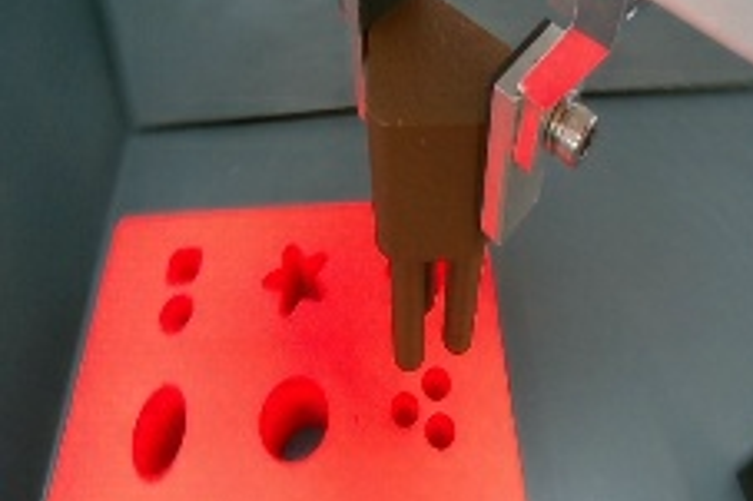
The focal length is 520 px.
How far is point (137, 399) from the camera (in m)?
0.268
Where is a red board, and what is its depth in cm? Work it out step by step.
Location: (247, 449)
Endpoints: (64, 442), (515, 442)
Span in the image = 515 - 64 = 451 px
Actual span ≈ 22.6 cm
Depth = focal length * actual span / span in the image = 520 * 22.6 / 451 = 26.1 cm
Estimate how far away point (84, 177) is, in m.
0.369
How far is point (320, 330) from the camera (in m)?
0.288
